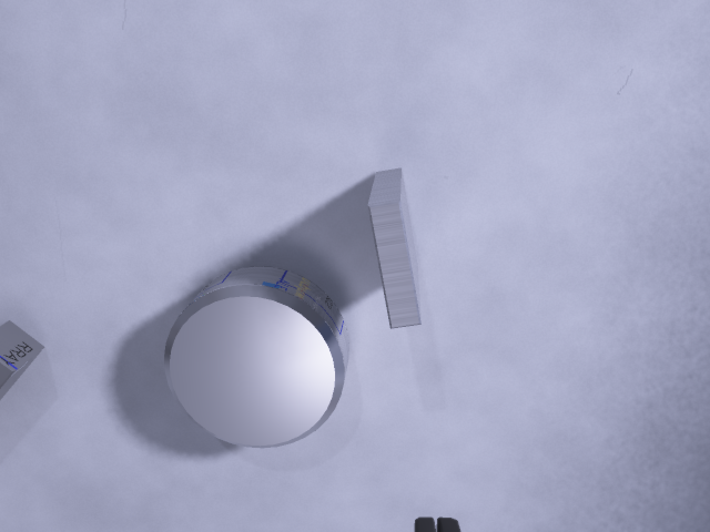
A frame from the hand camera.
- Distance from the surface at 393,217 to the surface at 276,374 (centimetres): 10.6
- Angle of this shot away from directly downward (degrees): 19
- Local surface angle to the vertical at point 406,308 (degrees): 90
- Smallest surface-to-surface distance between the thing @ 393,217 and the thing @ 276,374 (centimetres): 3.3
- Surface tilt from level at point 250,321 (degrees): 0
